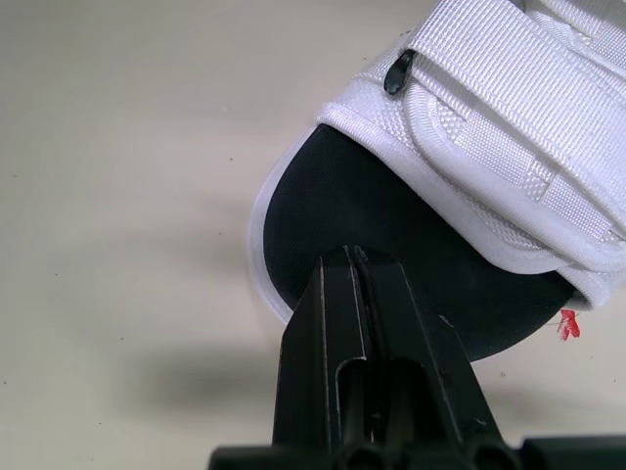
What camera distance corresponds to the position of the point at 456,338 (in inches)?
2.63

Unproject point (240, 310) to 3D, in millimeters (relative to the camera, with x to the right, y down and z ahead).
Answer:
(-22, 22, 110)

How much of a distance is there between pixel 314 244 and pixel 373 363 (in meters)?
0.05

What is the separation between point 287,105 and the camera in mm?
135

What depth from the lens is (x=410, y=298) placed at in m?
0.07

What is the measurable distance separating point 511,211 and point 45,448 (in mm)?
127

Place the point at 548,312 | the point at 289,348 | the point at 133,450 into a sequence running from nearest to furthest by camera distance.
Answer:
the point at 289,348
the point at 133,450
the point at 548,312

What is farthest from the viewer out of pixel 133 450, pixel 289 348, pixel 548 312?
pixel 548 312

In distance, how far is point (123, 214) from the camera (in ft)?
0.36

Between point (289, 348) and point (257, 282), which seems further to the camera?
point (257, 282)

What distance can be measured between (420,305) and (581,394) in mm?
112

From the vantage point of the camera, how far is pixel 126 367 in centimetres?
9.8

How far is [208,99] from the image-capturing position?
0.416 ft

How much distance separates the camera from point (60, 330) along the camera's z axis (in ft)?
0.32

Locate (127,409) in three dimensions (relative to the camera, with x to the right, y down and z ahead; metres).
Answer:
(-0.047, 0.044, 0.095)

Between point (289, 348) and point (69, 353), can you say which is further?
point (69, 353)

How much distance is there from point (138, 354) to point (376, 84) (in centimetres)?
9.6

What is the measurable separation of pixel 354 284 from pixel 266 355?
4.6cm

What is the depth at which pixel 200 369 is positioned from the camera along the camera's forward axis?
10.2 cm

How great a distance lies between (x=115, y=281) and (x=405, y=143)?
0.09 metres

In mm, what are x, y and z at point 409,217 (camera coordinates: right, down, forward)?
(27, -5, 110)

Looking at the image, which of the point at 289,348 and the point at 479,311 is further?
the point at 479,311

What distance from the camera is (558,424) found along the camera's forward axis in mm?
130
